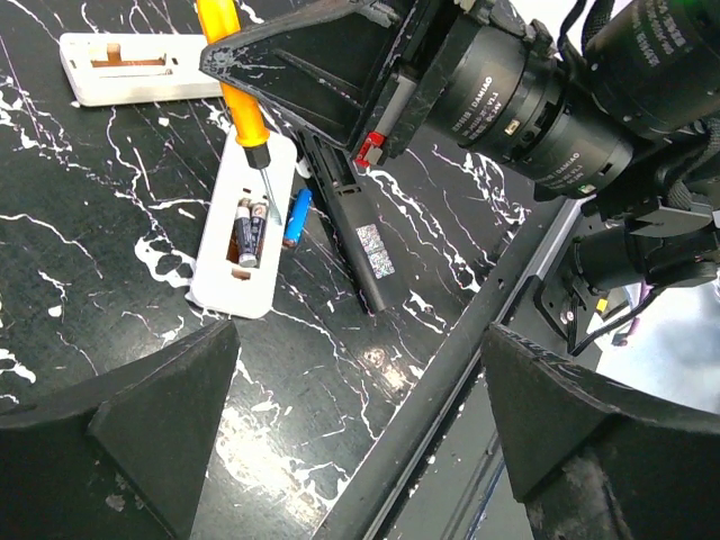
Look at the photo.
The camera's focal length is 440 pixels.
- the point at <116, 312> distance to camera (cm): 24.3
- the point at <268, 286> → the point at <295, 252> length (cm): 4.5
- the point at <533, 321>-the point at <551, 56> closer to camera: point at <551, 56>
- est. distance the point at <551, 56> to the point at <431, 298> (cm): 20.8
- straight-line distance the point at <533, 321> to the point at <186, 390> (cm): 38.1
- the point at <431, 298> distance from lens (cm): 36.7
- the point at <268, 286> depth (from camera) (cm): 27.5
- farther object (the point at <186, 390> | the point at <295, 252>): point at <295, 252>
